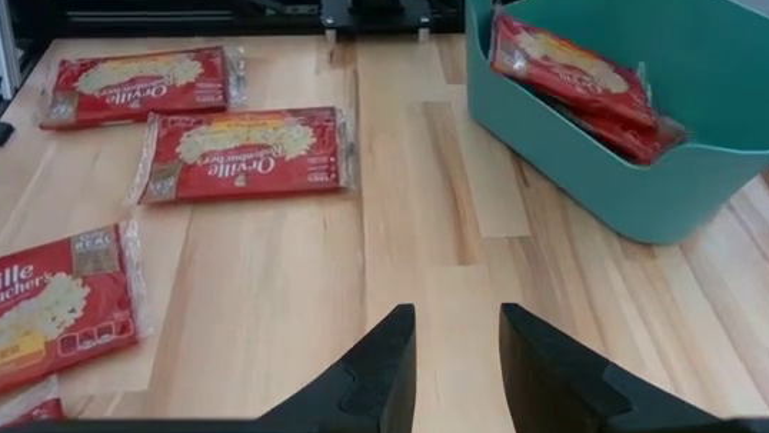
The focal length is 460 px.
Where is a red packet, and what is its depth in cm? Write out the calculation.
Position in the image: (239, 155)
Opposite edges: (141, 160), (351, 149)
Apparent span = √((351 - 141)² + (160 - 149)²) = 210 px
True span ≈ 17.9 cm
Distance = focal length · true span / apparent span = 460 · 17.9 / 210 = 39.2 cm
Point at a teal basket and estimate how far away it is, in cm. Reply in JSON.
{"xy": [753, 82], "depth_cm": 38.1}
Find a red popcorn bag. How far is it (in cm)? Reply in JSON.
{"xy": [55, 296], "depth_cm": 30.5}
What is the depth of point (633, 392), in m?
0.065
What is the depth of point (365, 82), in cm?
48.7
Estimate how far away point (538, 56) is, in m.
0.378
